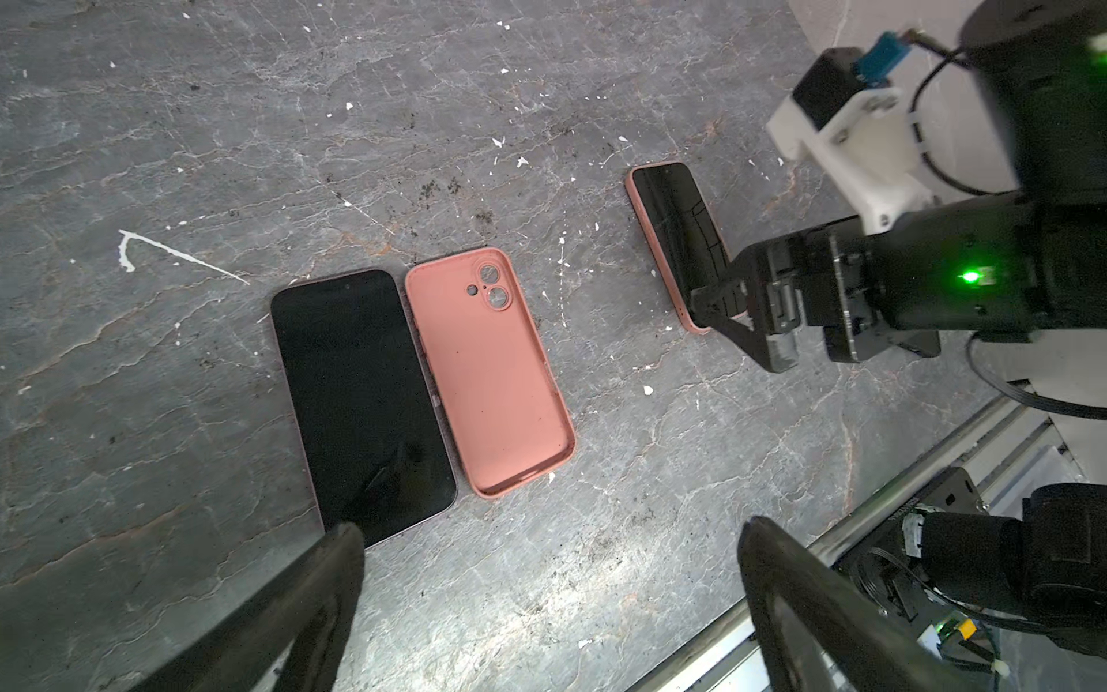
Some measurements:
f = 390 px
Suppose the bare phone at <362, 407> is to be moved into the cased phone at <670, 228>'s column of the photo. Is the needed shift toward the left? no
Suppose a sound pulse were emitted from the camera. Which would it hit sooner, the bare phone at <362, 407> or the cased phone at <670, 228>? the bare phone
Turned a quarter turn clockwise, would the cased phone at <670, 228> sit above the bare phone at <362, 407> in the picture? no
